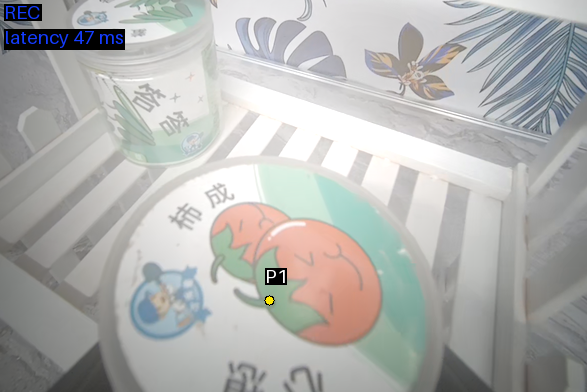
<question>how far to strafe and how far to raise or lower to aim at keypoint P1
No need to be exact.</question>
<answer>Left 0 centimetres / up 3 centimetres.</answer>
